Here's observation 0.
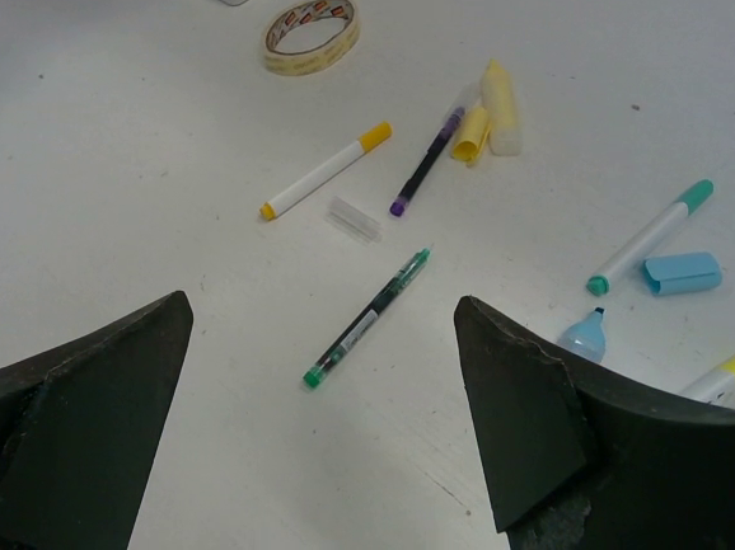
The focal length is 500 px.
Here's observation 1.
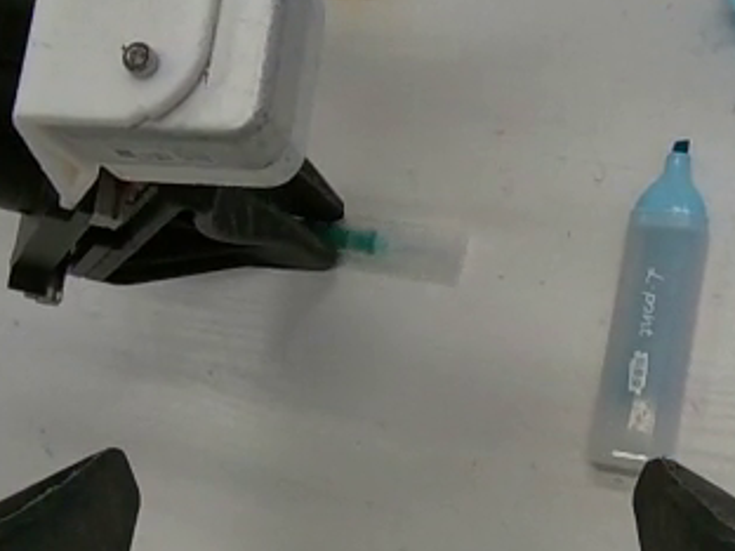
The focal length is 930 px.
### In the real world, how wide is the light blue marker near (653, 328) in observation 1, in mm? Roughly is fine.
25 millimeters.

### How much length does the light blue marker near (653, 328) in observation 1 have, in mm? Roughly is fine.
105 millimeters.

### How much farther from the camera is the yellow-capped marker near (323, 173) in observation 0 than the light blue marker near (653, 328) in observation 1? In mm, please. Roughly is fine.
100 millimeters.

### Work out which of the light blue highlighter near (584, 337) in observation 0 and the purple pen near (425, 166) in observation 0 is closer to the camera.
The light blue highlighter.

